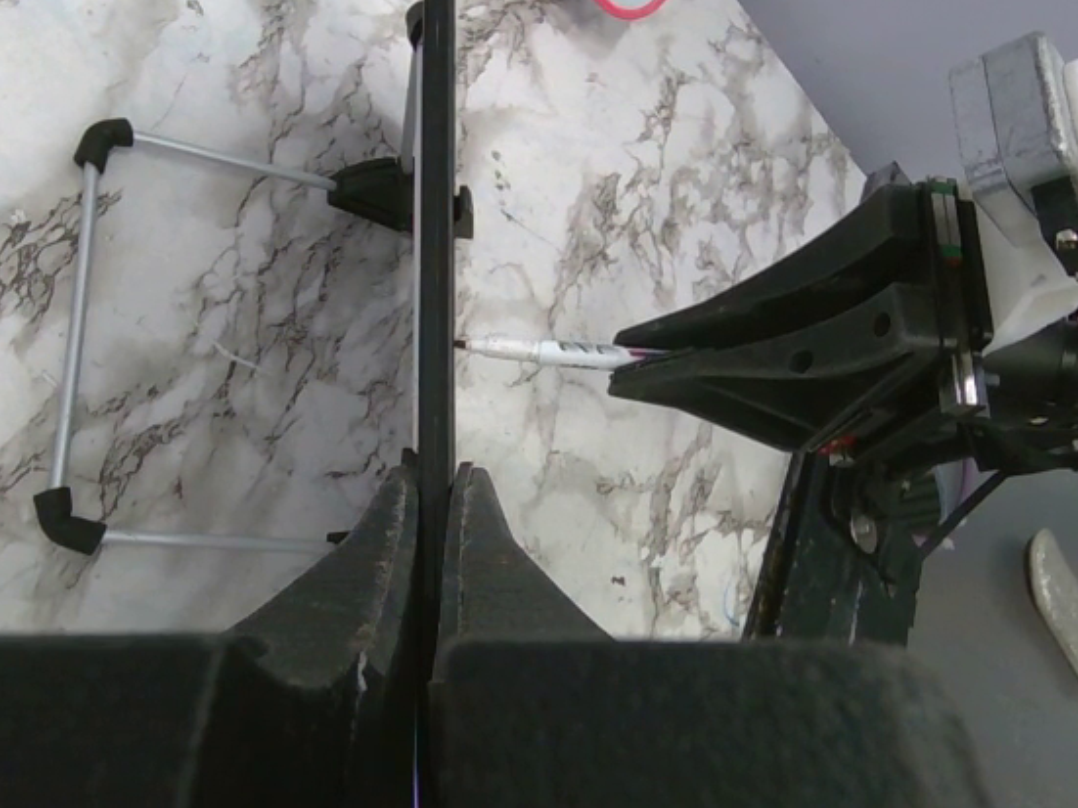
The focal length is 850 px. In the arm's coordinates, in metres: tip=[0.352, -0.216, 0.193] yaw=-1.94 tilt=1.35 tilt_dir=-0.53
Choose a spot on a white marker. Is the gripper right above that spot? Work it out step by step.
White marker: pixel (621, 359)
Going straight down, the gripper lands at: (145, 616)
Offset right in the picture ≈ 0.143 m
Offset up in the picture ≈ 0.099 m
Picture right, in the arm's axes = (cos(yaw), sin(yaw)) = (cos(-1.94), sin(-1.94)) = (-0.361, -0.933)
Picture up, in the arm's axes = (-sin(yaw), cos(yaw)) = (0.933, -0.361)
Move = offset right × picture right + offset up × picture up = 0.143 × (-0.361, -0.933) + 0.099 × (0.933, -0.361) = (0.041, -0.169) m
Target = tip + move = (0.352, -0.216) + (0.041, -0.169) = (0.393, -0.385) m
Length of the move = √(0.041² + (-0.169)²) = 0.174 m
Lined up (within 0.02 m)? 0.174 ≥ 0.02, so no
